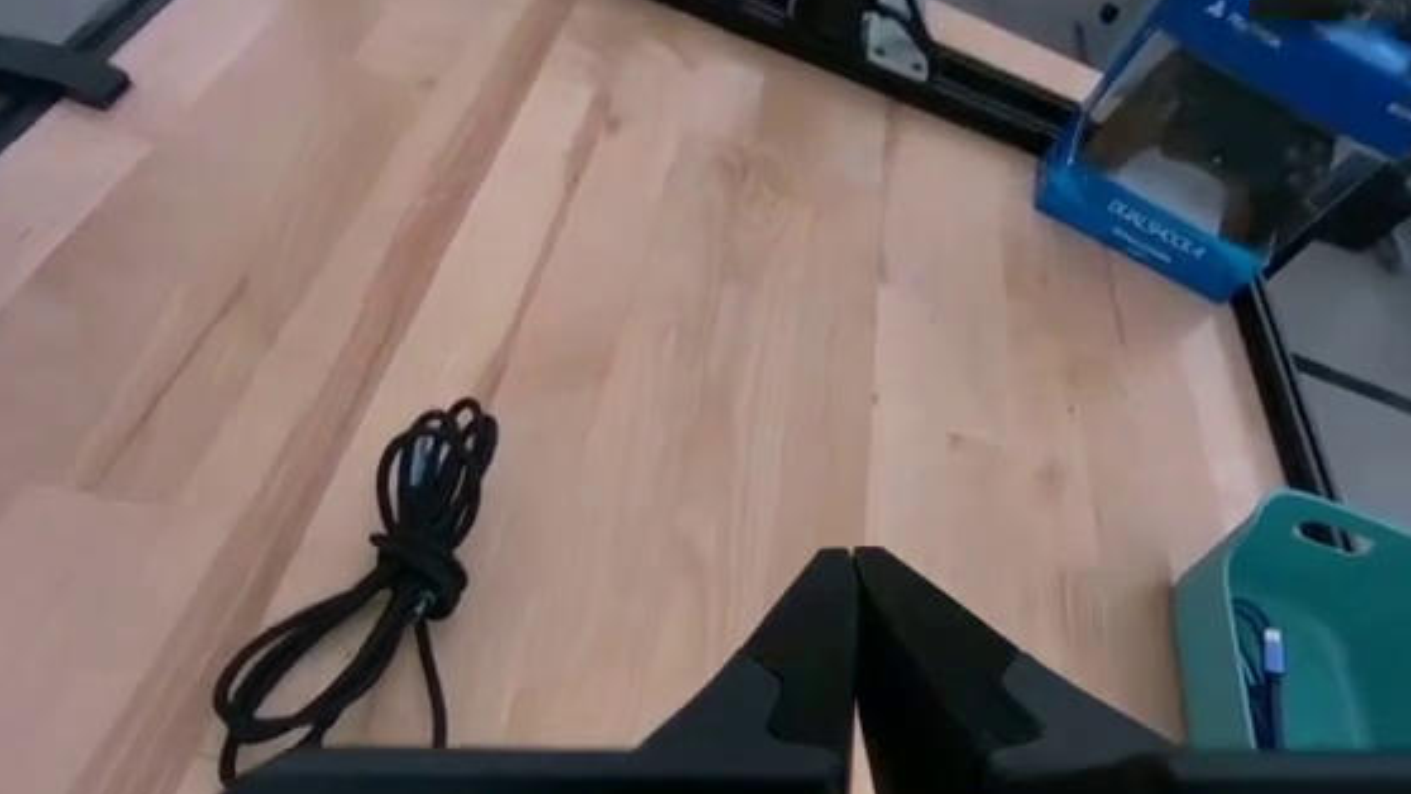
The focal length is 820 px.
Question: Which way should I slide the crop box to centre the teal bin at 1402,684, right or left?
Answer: right

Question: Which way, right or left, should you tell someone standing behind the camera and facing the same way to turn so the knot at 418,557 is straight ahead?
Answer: left

